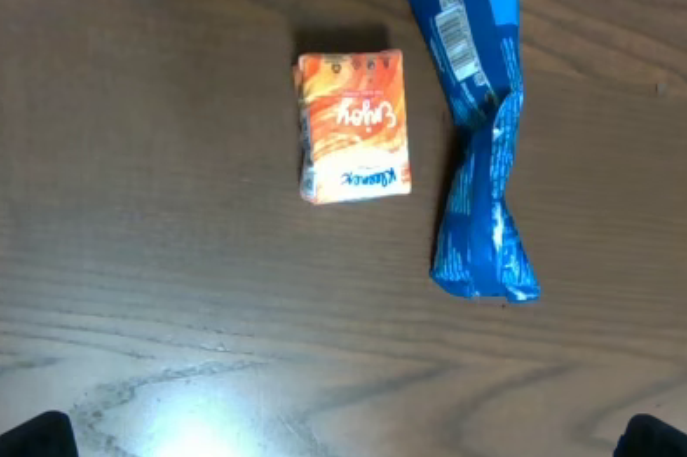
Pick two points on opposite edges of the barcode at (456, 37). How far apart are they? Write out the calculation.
True span ≈ 3.5 cm
Edge pixels: (448, 11), (469, 75)
Span in pixels = sqrt((469 - 448)^2 + (75 - 11)^2) = 67 px
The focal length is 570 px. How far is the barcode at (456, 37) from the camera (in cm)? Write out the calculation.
Depth = focal length * true span / span in pixels = 570 * 3.5 / 67 = 29.8 cm
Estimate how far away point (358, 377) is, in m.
0.328
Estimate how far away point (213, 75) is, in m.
0.290
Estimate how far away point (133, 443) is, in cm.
30.1
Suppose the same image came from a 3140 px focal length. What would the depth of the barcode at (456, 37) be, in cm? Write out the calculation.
Depth = focal length * true span / span in pixels = 3140 * 3.5 / 67 = 164.0 cm
